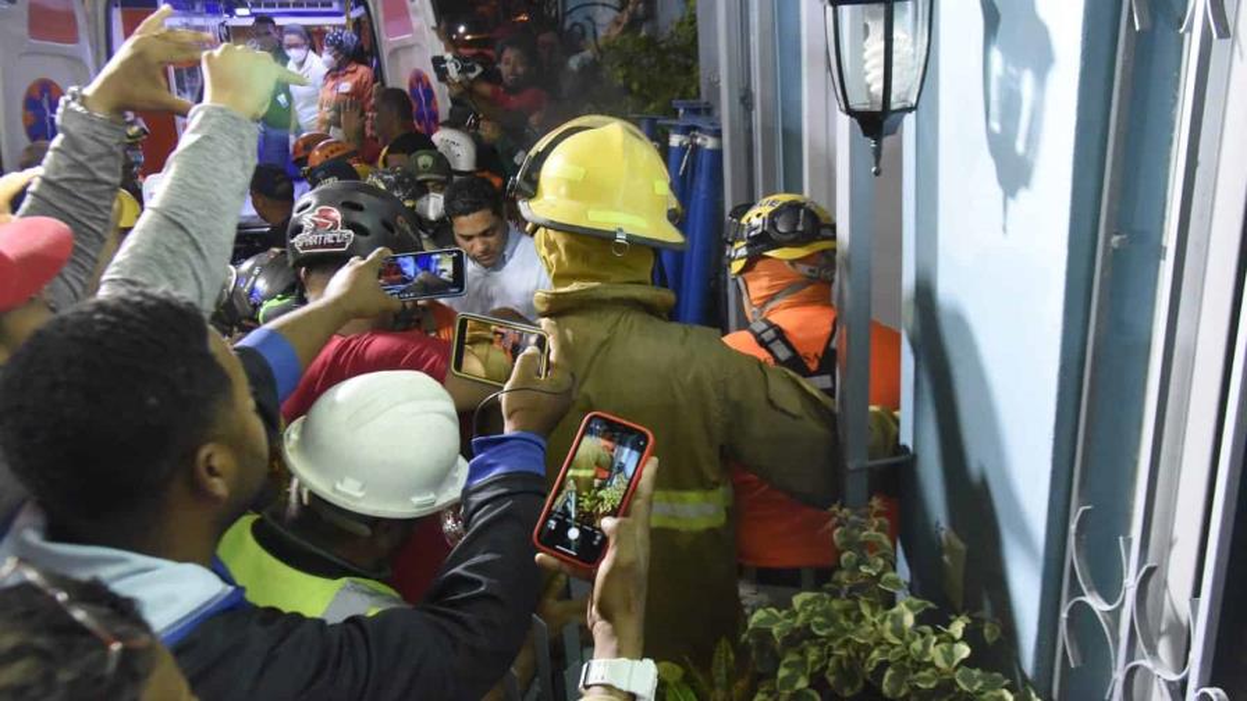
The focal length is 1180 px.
1. Please check if the red phone case located at (564, 477)'s width goes beyond 5 cm. True or false?
true
2. Compared to 3.6 cm, is the smartphone with lit screen located at (593, 487) wider? True or false?
true
3. How much distance separates the camera from the smartphone with lit screen located at (593, 487)? Answer in centimetres.
roughly 106.6 cm
4. Need the smartphone with lit screen located at (593, 487)'s length. Answer in centimetres.
roughly 13.7 cm
5. What's the range from the camera to the red phone case located at (564, 477)? Answer in centimetres.
roughly 105.9 cm
6. From the image, estimate how long the red phone case located at (564, 477) really is. Answer in centimetres.
roughly 14.1 cm
